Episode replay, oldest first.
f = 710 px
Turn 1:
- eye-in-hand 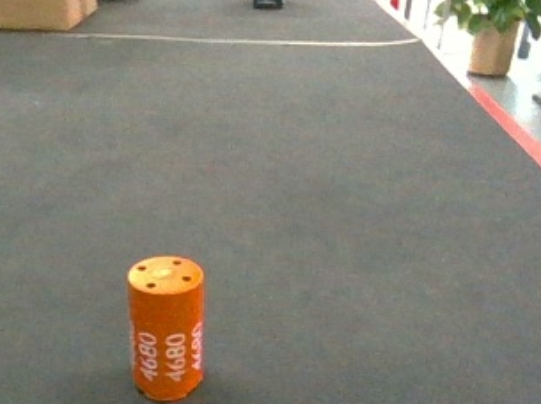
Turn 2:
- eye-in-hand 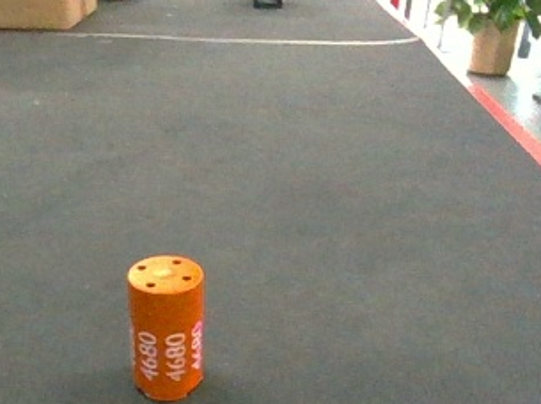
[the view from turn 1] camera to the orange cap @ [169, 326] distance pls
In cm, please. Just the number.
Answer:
42
